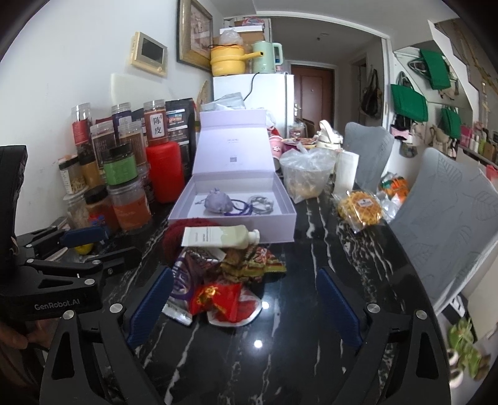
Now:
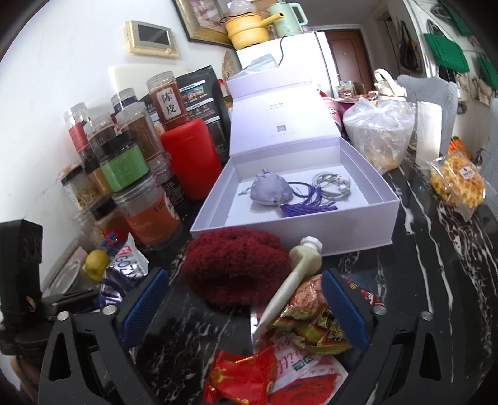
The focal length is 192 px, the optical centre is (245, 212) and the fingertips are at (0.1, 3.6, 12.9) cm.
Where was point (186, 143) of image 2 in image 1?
[163, 159]
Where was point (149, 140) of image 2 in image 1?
[140, 152]
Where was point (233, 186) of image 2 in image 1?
[192, 197]
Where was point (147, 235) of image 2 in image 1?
[128, 221]
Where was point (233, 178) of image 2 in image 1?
[192, 191]
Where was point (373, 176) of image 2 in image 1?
[287, 201]
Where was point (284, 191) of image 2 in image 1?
[227, 204]
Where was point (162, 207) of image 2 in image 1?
[143, 203]
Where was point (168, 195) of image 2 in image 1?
[146, 195]
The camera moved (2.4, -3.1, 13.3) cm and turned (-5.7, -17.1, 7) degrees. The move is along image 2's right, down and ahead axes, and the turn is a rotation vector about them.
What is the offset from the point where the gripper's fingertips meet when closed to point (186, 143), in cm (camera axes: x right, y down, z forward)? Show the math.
In image 1: (163, 159)
Lens distortion: too large to triangulate
Depth ~ 31.7 cm
Right of the camera ~ -10.5 cm
Down from the camera ~ -12.5 cm
Offset = (right, down, depth) - fingertips = (-10.5, -12.5, 31.7) - (0.1, 3.6, 12.9) = (-10.6, -16.1, 18.8) cm
Between the fingers? no
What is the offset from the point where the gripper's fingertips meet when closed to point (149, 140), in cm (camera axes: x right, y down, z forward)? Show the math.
In image 1: (140, 152)
Lens distortion: too large to triangulate
Depth ~ 27.7 cm
Right of the camera ~ -15.9 cm
Down from the camera ~ -12.0 cm
Offset = (right, down, depth) - fingertips = (-15.9, -12.0, 27.7) - (0.1, 3.6, 12.9) = (-16.0, -15.6, 14.8) cm
Between the fingers? no
